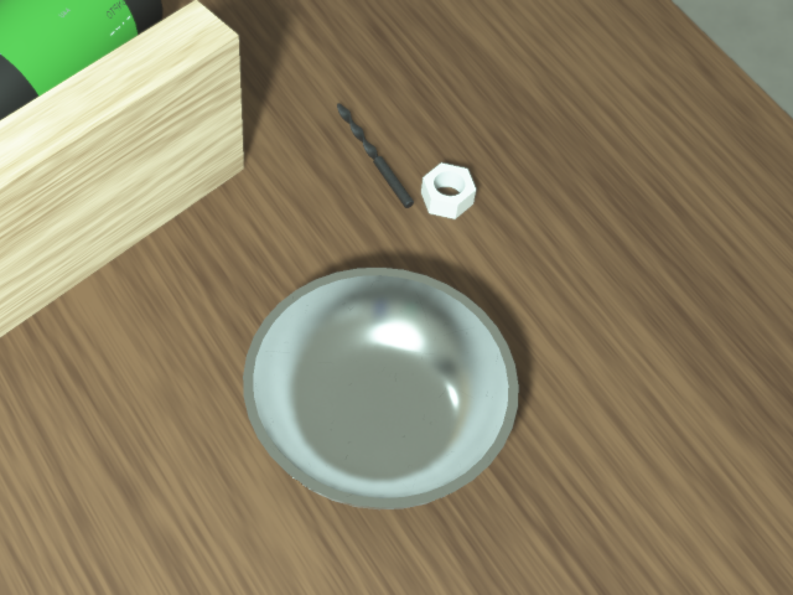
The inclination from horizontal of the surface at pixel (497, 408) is 66°.
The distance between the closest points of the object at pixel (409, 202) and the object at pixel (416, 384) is 1.9 in.
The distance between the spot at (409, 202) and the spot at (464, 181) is 0.8 in.
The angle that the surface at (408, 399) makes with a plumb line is 90°.
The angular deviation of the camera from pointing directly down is 33°.
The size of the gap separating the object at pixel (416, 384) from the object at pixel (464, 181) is 1.8 in.
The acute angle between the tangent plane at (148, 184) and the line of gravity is 0°.
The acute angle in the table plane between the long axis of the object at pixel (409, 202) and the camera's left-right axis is 60°.
